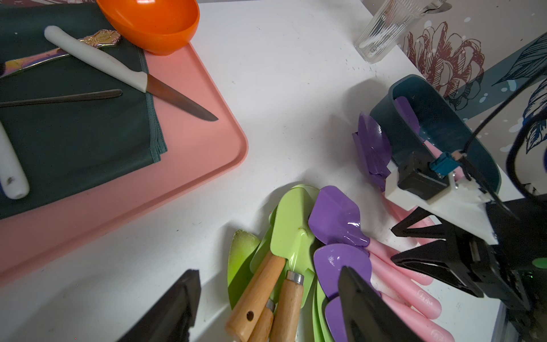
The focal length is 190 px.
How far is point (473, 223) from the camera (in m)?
0.169
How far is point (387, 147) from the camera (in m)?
0.338
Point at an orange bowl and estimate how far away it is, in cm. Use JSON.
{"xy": [156, 24], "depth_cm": 27.3}
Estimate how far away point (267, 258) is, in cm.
20.4
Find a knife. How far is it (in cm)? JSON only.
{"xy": [97, 58], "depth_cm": 22.6}
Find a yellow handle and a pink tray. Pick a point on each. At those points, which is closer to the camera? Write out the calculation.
Yellow handle: pixel (251, 303), depth ≈ 16.9 cm
Pink tray: pixel (208, 147), depth ≈ 25.2 cm
Compare the depths: 16.9 < 25.2
Closer: yellow handle
